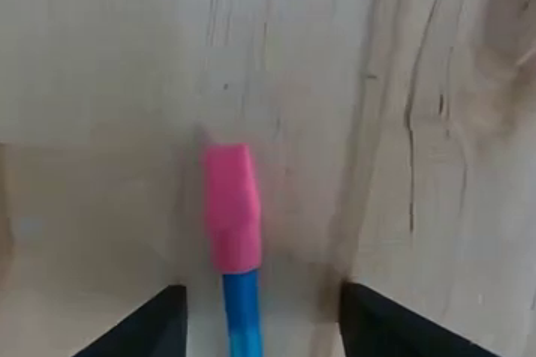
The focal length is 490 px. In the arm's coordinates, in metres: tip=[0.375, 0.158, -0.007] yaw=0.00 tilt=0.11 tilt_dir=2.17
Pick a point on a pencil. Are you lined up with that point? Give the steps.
Pencil: at (240, 311)
Where the gripper would land: (272, 305)
Error right in the image ~ -0.007 m
Error up in the image ~ 0.001 m
Image right, in the arm's axes = (cos(yaw), sin(yaw)) = (cos(0.00), sin(0.00)) = (1.000, 0.000)
Image up, in the arm's axes = (-sin(yaw), cos(yaw)) = (0.000, 1.000)
Move = error right * image right + error up * image up = -0.007 * (1.000, 0.000) + 0.001 * (0.000, 1.000) = (-0.007, 0.001) m
New position = tip + move = (0.375, 0.158) + (-0.007, 0.001) = (0.368, 0.159) m
Length of the move = sqrt((-0.007)**2 + 0.001**2) = 0.007 m
Lined up (within 0.02 m)? 0.007 < 0.02, so yes
